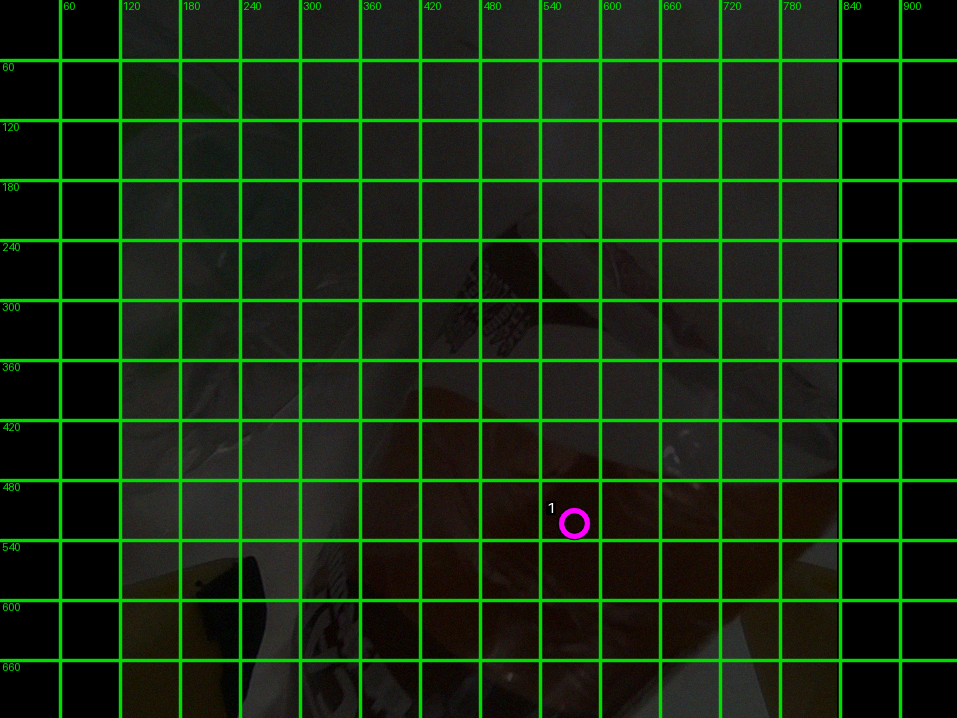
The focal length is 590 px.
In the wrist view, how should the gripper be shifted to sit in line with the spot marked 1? right: 0.7 cm and up: 3.1 cm
